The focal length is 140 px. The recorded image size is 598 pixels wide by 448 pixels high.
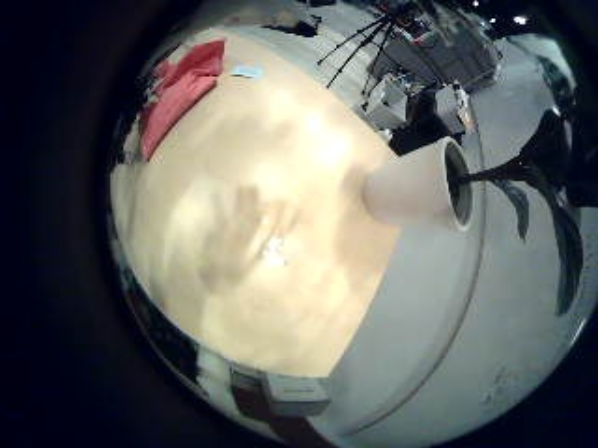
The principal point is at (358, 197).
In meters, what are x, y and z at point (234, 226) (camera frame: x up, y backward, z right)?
(-0.054, -0.200, -0.229)

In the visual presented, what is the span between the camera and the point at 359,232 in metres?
0.345

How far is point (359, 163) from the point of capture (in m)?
0.368

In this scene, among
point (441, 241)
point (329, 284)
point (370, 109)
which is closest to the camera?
point (329, 284)

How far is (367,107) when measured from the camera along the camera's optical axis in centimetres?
112.7

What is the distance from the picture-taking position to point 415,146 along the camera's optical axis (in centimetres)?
105.6

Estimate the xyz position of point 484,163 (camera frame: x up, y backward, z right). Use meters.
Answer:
(0.224, -0.709, 0.831)

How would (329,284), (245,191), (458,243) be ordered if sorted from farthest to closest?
(458,243) → (329,284) → (245,191)

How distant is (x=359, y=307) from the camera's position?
1.042ft

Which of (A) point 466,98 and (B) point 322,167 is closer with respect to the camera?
(B) point 322,167

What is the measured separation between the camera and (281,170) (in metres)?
0.260

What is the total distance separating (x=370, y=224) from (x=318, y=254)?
0.154 m

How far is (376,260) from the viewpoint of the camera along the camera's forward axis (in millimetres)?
364

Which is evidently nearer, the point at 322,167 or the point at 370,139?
the point at 322,167

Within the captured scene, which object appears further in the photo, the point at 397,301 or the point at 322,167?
the point at 397,301

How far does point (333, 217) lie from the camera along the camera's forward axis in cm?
31.2

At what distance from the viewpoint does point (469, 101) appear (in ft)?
3.506

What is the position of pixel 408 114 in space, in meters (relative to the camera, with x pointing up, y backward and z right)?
(0.717, -1.070, 0.428)

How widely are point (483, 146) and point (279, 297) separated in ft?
4.302

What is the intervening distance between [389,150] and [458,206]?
268mm

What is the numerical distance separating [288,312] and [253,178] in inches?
11.41

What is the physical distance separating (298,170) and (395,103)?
4.631 ft

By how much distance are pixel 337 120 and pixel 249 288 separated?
439 mm
